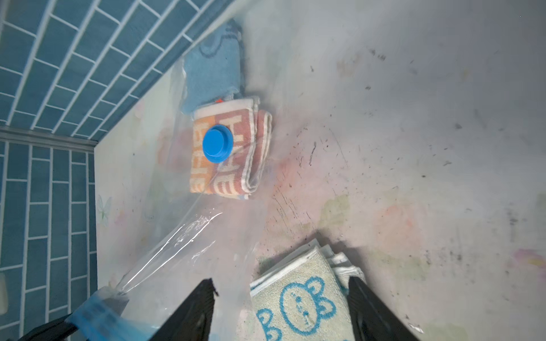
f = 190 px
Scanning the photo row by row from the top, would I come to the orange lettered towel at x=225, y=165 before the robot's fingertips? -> Yes.
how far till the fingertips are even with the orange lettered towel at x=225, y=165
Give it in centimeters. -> 20.1 cm.
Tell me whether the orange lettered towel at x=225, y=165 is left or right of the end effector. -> Left.
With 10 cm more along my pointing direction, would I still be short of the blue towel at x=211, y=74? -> Yes.
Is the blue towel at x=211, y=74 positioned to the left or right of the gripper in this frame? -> Left.
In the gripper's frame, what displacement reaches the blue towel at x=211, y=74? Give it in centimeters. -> Left by 11.3 cm, up by 8.7 cm and forward by 30.0 cm.
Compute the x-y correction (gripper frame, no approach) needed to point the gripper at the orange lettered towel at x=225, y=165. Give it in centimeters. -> Left by 7.7 cm and down by 2.6 cm.
